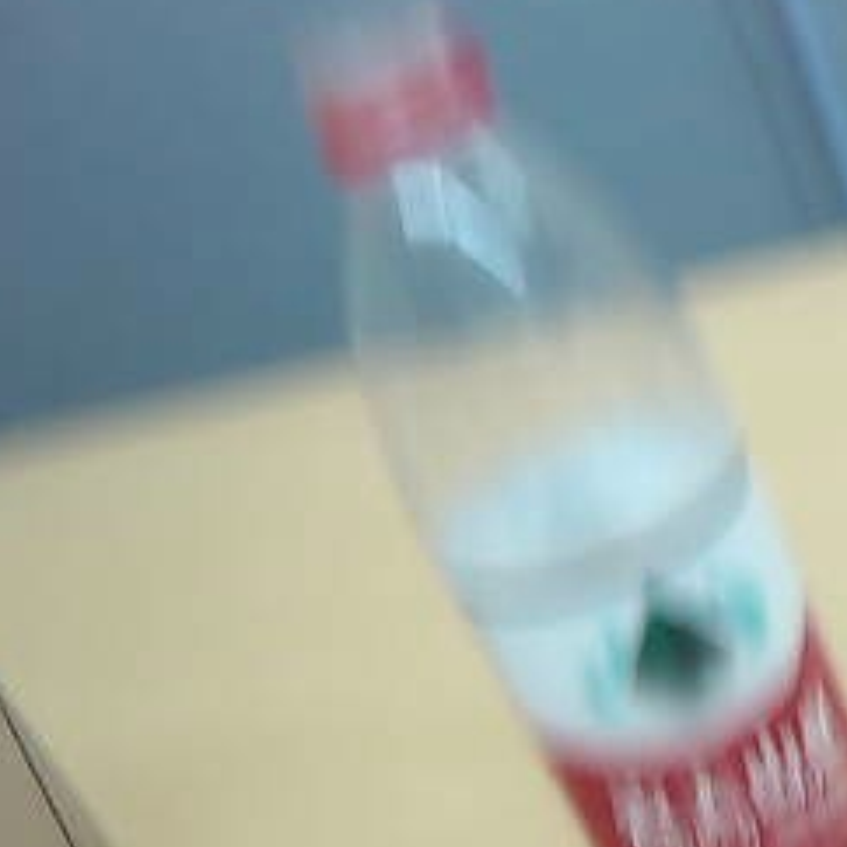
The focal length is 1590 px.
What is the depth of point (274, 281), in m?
2.336
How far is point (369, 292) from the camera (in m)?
0.265
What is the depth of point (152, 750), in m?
0.571
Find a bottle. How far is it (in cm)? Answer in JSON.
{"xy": [572, 470], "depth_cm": 26.8}
